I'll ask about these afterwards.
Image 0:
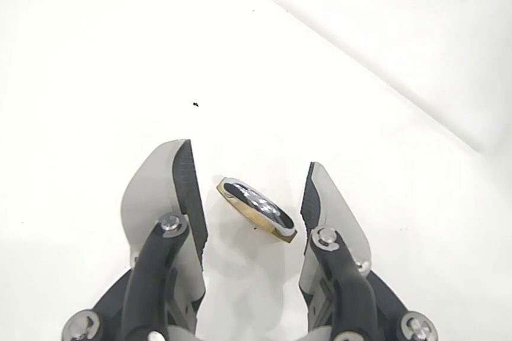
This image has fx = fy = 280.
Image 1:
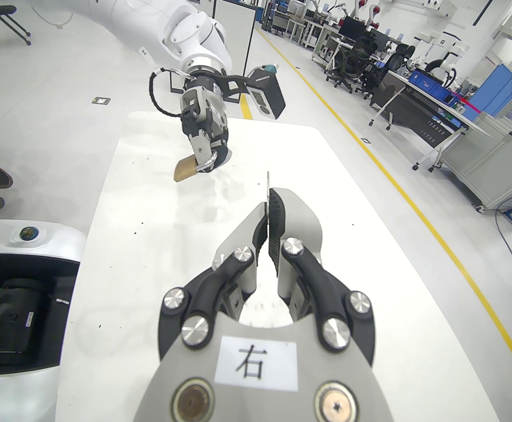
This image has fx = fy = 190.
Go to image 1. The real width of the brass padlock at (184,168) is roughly 37 millimeters.
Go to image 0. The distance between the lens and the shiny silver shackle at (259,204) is 137 millimeters.
